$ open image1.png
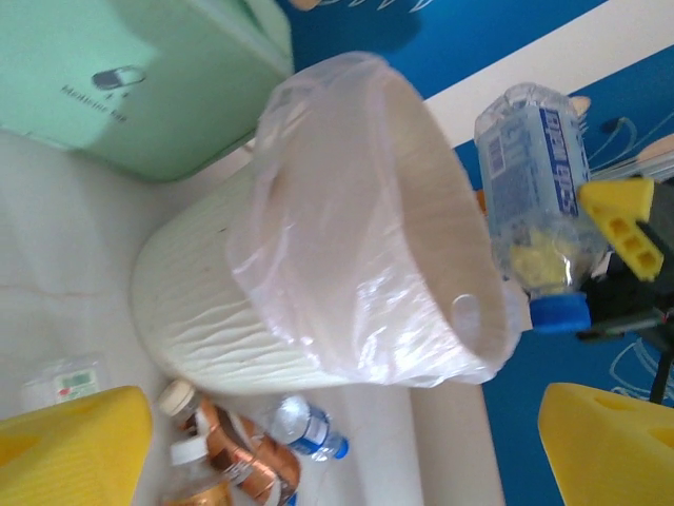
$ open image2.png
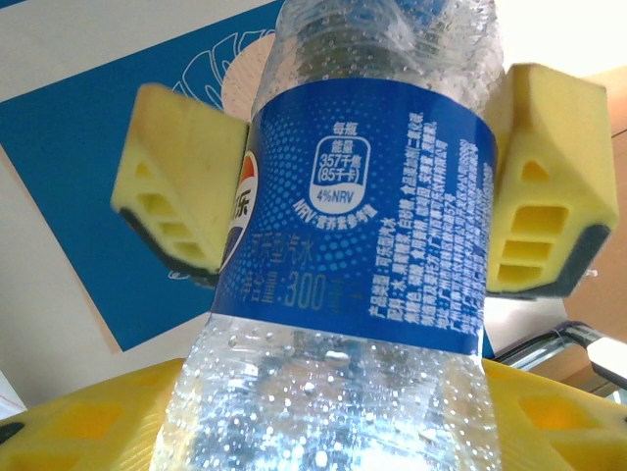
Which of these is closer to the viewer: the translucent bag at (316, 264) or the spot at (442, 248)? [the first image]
The translucent bag at (316, 264) sits closer.

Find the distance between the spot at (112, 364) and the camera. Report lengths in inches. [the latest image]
Roughly 25.0 inches.

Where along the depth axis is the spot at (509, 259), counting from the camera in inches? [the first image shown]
Roughly 11.0 inches.

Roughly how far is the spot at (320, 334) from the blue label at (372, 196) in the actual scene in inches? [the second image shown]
~1.0 inches

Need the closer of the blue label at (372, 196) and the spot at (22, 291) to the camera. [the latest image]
The blue label at (372, 196) is in front.

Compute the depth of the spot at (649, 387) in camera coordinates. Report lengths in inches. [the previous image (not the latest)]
Around 26.3 inches.

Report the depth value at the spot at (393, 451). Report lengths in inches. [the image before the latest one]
Maybe 28.1 inches.

